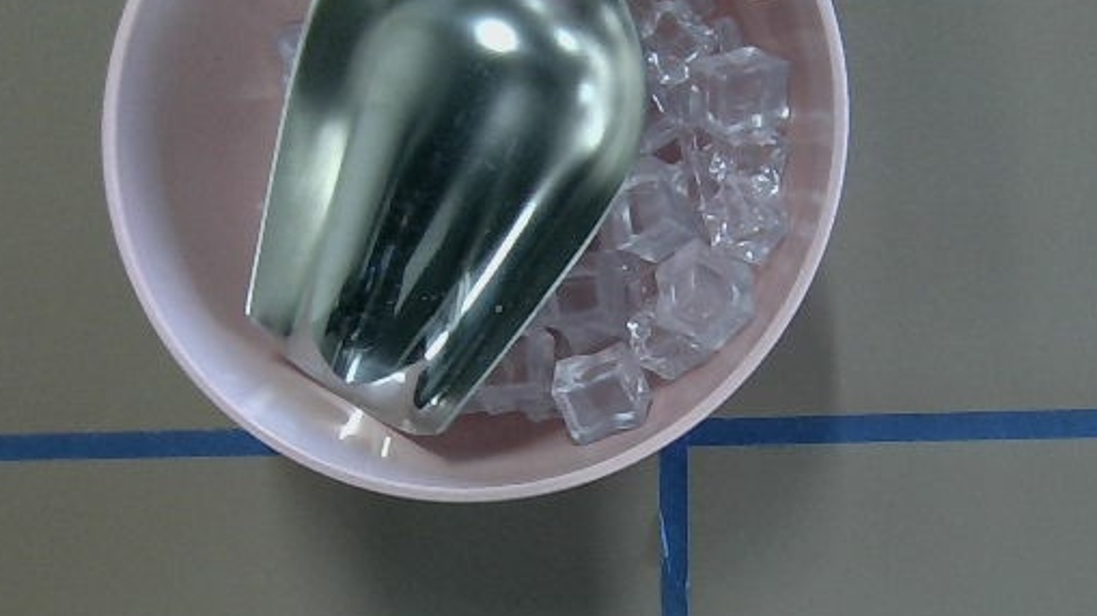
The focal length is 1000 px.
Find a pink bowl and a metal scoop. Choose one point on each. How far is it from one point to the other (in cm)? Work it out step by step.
Pink bowl: pixel (192, 95), depth ≈ 29.7 cm
Metal scoop: pixel (466, 102), depth ≈ 26.9 cm
Difference in the image plane ≈ 8.9 cm
Depth difference = 29.7 − 26.9 = 2.8 cm
Distance = √(difference in the image plane² + depth difference²) = √(8.9² + 2.8²) = 9.3 cm
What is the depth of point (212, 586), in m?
0.368
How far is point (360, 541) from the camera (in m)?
0.365
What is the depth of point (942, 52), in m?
0.355
